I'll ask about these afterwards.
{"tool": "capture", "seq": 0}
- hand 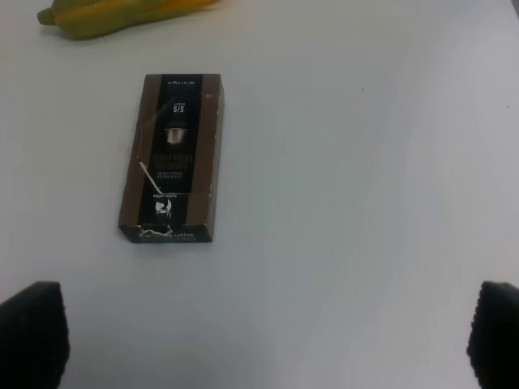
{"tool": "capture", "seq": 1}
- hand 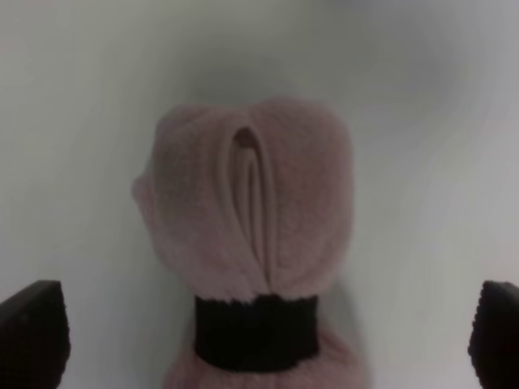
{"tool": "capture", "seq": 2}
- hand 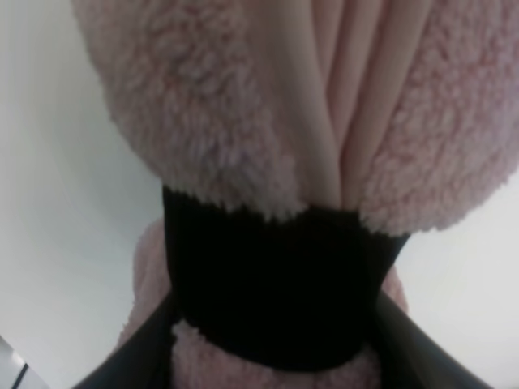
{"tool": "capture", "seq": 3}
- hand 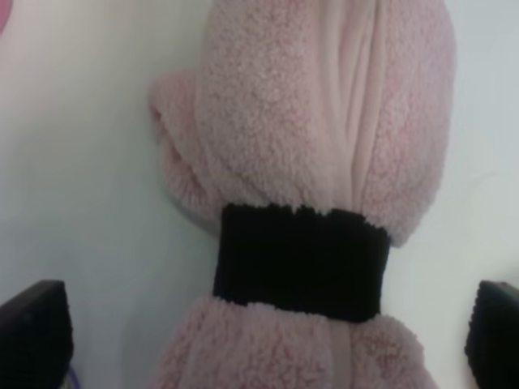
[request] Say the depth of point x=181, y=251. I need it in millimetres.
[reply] 199 millimeters or so.
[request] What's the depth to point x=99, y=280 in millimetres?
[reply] It's about 192 millimeters away.
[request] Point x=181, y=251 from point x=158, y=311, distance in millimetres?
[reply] Around 25 millimeters, point to point.
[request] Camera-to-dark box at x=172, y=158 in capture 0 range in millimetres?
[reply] About 392 millimeters.
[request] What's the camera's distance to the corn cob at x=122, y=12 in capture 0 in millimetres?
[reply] Close to 497 millimeters.
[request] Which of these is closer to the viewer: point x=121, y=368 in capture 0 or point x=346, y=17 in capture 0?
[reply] Point x=121, y=368 in capture 0 is the nearer one.
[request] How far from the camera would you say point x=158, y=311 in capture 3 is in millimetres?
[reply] 194 millimeters, roughly.
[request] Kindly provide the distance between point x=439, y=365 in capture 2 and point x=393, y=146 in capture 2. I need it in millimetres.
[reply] It comes to 35 millimeters.
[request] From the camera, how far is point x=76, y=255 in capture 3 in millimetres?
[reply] Close to 193 millimeters.
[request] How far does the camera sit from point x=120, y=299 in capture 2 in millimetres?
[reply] About 237 millimeters from the camera.
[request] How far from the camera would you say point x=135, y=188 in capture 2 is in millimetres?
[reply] 210 millimeters.
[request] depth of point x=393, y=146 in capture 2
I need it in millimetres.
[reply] Around 72 millimeters.
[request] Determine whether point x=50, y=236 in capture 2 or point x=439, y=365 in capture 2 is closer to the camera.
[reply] That would be point x=439, y=365 in capture 2.
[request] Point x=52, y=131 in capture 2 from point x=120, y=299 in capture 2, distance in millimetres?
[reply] It comes to 87 millimeters.
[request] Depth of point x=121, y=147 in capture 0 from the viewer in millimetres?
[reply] Its depth is about 443 millimeters.
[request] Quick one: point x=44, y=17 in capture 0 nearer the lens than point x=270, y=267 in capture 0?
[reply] no
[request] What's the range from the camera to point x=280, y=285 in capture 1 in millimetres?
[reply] Close to 196 millimeters.
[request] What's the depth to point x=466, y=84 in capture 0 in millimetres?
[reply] I'd estimate 466 millimeters.
